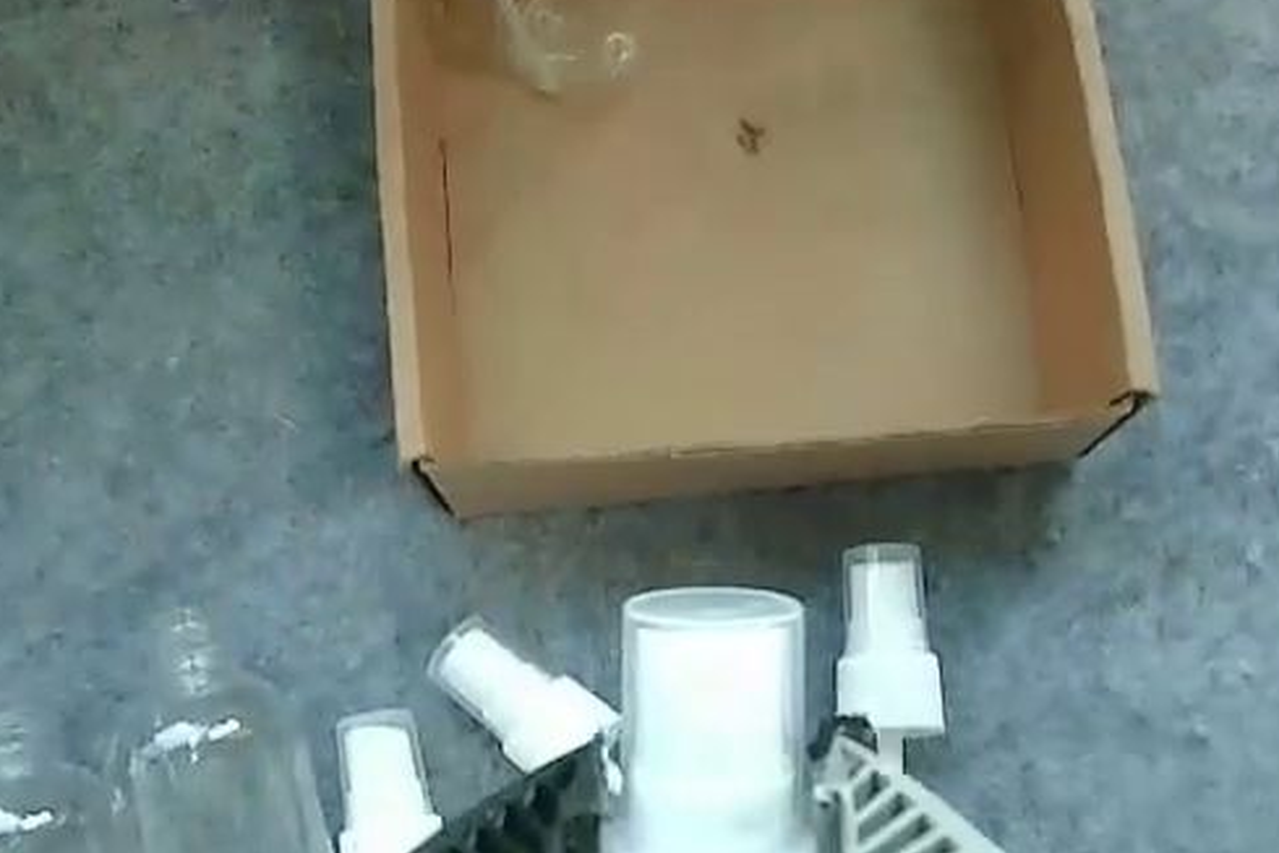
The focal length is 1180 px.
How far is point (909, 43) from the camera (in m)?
0.296
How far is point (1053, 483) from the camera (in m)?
0.274
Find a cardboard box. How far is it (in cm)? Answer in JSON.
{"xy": [755, 463], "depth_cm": 24.9}
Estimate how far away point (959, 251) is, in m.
0.285
